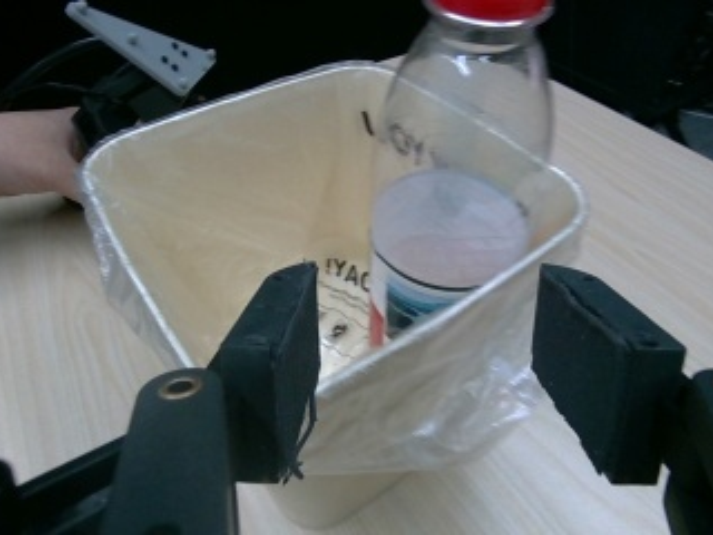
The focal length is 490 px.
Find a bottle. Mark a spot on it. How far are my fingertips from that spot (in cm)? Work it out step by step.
Where the fingertips would meet: pixel (422, 295), depth ≈ 11.2 cm
Bottle: pixel (466, 114), depth ≈ 13.3 cm
Forward = object depth − fingertip depth = 13.3 − 11.2 = 2.1 cm
Right of the fingertips ≈ 1.4 cm
Down from the fingertips ≈ -4.8 cm
Total distance = √(forward² + right² + down²) = √(2.1² + 1.4² + (-4.8)²) = 5.4 cm
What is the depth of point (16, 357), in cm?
29.6
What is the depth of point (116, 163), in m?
0.206
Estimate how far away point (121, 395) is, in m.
0.280
